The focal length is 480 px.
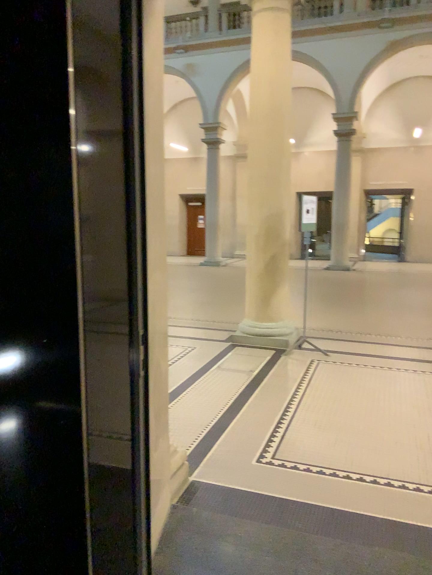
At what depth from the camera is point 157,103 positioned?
218 centimetres

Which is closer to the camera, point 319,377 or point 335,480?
point 335,480

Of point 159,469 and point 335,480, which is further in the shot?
point 335,480

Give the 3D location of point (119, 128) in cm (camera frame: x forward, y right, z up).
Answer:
(170, -34, 54)

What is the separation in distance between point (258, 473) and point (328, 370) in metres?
2.15

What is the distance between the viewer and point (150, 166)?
2.17m

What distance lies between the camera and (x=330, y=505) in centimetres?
256

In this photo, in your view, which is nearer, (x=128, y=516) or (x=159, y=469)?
(x=128, y=516)

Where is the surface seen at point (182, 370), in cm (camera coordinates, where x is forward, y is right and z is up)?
(486, -33, -91)

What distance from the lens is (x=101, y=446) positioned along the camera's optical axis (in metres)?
3.03

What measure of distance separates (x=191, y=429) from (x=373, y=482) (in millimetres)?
1310

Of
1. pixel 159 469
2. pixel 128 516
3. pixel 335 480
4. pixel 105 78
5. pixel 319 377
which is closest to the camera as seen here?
pixel 105 78

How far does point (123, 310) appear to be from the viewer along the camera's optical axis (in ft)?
5.75

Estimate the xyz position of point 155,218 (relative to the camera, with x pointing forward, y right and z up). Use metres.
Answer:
(2.23, -0.28, 0.30)

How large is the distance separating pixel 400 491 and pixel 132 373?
1.80 m

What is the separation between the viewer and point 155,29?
6.82ft

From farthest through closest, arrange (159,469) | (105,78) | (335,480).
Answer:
(335,480) > (159,469) > (105,78)

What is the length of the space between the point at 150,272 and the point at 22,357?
0.80m

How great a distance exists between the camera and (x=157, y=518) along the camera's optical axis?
2.35 metres

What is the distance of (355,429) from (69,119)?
117 inches

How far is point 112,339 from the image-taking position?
1719 millimetres

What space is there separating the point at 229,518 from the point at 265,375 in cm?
229

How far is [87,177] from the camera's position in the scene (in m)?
1.54
